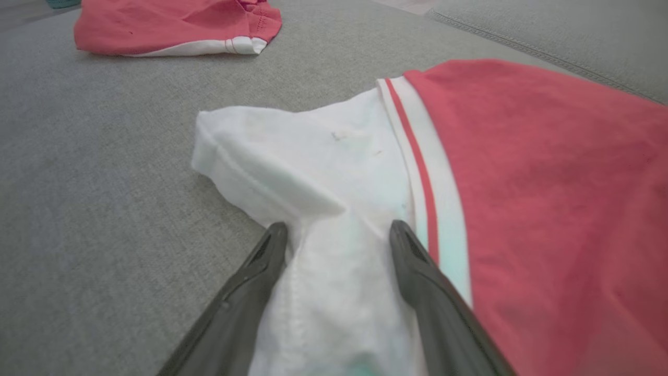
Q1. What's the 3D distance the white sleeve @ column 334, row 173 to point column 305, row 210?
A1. 23 millimeters

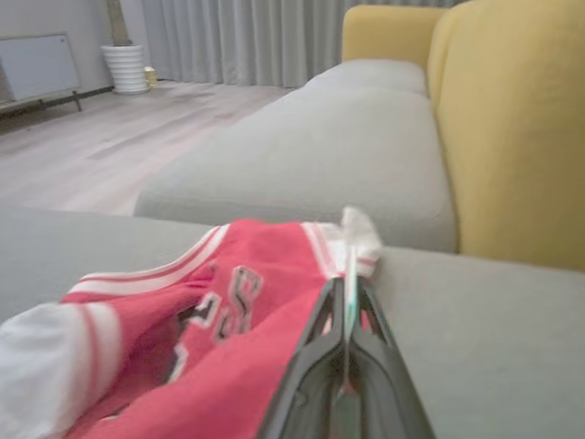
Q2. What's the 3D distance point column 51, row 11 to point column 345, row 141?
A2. 3092 millimeters

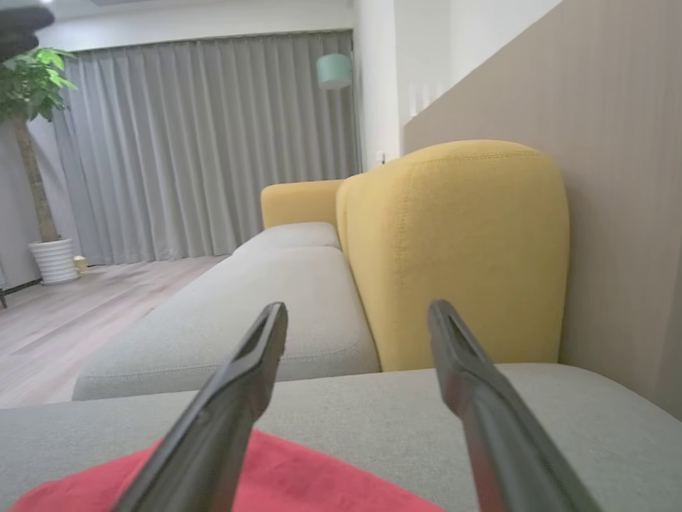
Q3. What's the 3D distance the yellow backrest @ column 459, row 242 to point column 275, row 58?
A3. 3746 millimeters

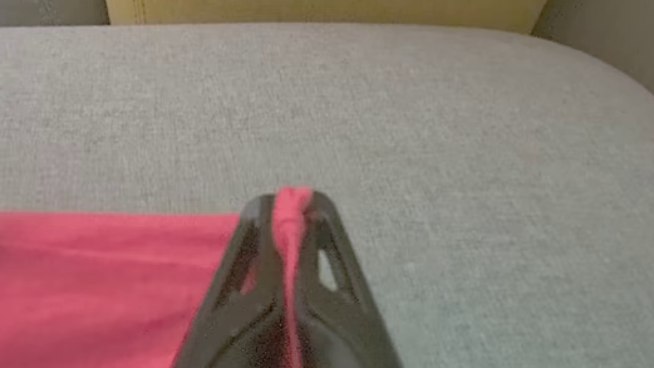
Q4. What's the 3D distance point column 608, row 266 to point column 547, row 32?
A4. 301 millimeters

